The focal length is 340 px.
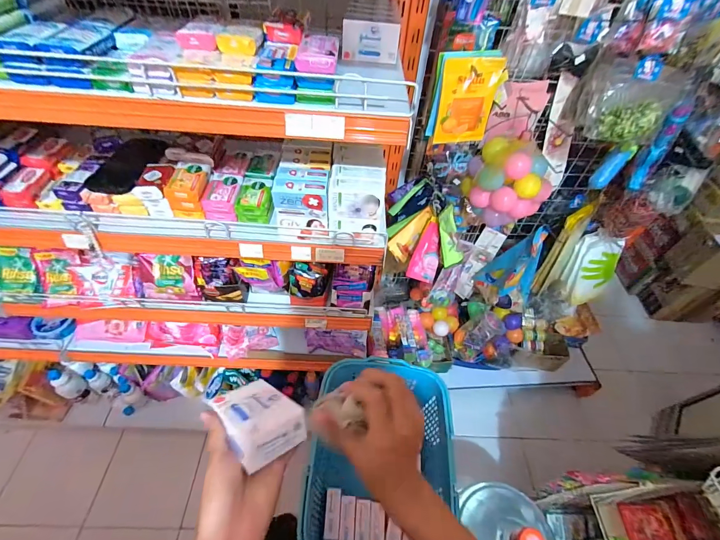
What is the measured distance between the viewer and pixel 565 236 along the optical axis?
982mm

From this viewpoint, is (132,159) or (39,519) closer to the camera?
(132,159)

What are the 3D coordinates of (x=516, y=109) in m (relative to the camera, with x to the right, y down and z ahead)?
(0.374, -0.382, 0.804)

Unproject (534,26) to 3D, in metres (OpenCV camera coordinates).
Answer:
(0.359, -0.501, 0.695)

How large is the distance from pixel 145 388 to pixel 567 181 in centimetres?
153.7

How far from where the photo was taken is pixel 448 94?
560mm

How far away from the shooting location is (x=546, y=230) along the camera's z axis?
3.305 feet

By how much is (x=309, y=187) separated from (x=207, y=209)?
0.714ft

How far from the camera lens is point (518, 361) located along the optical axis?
47.72 inches

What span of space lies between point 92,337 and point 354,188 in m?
0.977

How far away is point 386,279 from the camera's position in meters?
1.302

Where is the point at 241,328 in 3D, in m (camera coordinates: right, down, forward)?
(-0.359, 0.177, 1.019)

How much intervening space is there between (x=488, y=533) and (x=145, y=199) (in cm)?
108.1

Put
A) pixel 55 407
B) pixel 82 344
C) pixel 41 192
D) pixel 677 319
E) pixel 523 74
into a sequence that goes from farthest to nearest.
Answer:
pixel 677 319, pixel 55 407, pixel 82 344, pixel 523 74, pixel 41 192

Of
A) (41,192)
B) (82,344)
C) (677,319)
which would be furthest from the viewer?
(677,319)

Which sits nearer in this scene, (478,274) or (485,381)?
(478,274)

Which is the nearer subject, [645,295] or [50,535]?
[50,535]

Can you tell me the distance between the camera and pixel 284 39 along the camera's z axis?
464 millimetres

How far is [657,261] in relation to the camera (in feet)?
5.405

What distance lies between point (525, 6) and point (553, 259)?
2.261ft

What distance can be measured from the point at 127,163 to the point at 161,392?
0.816m

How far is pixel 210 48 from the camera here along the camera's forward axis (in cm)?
43.5

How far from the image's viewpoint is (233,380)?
1177 millimetres
